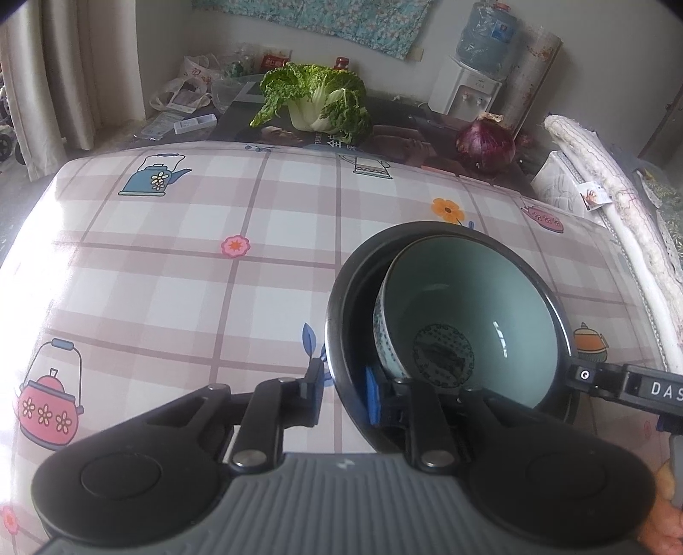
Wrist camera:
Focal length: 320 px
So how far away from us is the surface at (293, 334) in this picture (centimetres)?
19.6 centimetres.

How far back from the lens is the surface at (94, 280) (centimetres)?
18.4 centimetres.

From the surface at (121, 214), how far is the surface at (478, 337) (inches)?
11.6 inches.

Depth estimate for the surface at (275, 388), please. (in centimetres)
9.4 centimetres.

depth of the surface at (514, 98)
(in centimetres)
140.2 centimetres.

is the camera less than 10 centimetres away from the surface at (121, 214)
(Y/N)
N.

